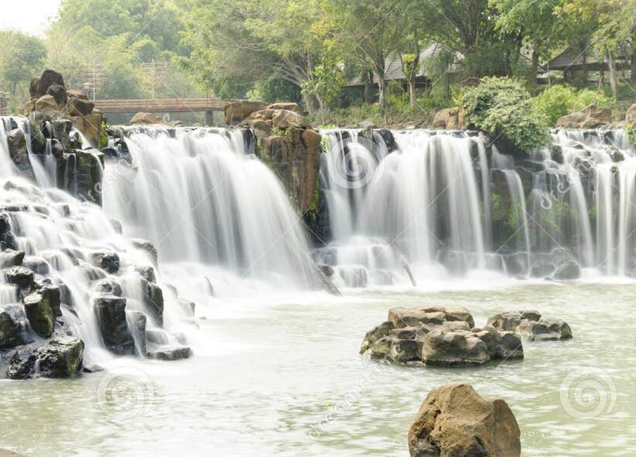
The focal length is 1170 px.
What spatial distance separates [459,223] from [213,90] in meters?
33.5

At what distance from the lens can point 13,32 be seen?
63312 mm

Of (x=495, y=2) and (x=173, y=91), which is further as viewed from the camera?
(x=173, y=91)

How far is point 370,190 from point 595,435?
58.1 feet

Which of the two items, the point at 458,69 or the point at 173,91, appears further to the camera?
the point at 173,91

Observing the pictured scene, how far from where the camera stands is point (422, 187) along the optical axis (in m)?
28.4

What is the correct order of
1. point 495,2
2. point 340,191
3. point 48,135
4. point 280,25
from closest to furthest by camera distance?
point 48,135
point 340,191
point 495,2
point 280,25

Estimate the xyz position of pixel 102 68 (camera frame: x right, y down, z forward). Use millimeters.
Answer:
(-13547, -10058, 73418)

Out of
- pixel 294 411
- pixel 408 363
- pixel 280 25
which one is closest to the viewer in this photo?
pixel 294 411

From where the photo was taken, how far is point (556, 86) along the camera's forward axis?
41.8 meters

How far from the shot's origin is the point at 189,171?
24.3 m

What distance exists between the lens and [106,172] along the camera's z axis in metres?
22.9

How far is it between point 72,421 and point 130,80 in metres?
66.6

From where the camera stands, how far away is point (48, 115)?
2150 centimetres

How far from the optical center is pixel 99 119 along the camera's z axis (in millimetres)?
22994

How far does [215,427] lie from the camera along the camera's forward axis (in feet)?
35.3

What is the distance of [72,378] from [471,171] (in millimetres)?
17121

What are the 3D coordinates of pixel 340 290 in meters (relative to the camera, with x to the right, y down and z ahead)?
(0.46, 1.28, 24.33)

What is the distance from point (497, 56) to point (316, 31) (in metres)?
7.20

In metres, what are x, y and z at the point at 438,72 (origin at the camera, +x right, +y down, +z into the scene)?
(4.91, -6.37, 48.97)

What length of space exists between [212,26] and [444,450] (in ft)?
158

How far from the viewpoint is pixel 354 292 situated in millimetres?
24190

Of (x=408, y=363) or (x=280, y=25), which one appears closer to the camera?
(x=408, y=363)
